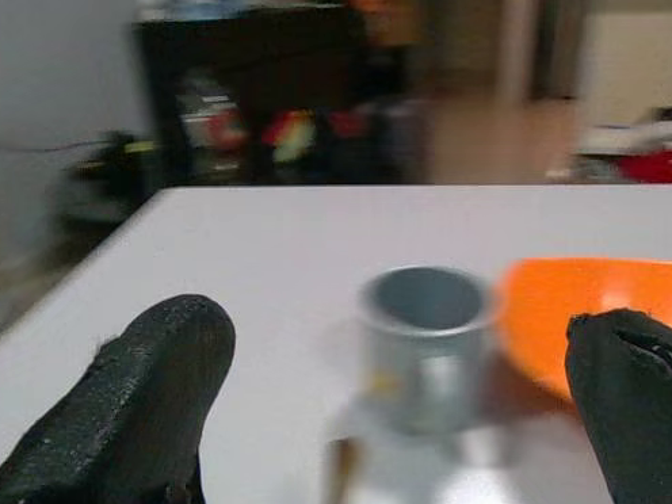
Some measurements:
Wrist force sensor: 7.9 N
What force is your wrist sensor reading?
7.9 N
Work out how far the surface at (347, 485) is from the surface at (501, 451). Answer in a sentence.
As the crow flies, the surface at (347, 485) to the surface at (501, 451) is 114 mm.
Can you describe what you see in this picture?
Two dark gripper fingers reach over a white table with a grey metallic mug and an orange bowl on it, with a blurry, cluttered room behind.
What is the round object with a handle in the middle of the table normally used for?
It is normally used for holding drinks.
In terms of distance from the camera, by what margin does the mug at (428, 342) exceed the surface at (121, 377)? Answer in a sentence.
Relative to the camera, the mug at (428, 342) is deeper than the surface at (121, 377) by 297 mm.
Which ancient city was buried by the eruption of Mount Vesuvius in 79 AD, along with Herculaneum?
Pompeii
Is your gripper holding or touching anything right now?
No, nothing
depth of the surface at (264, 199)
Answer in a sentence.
In this image, the depth of the surface at (264, 199) is roughly 874 mm.
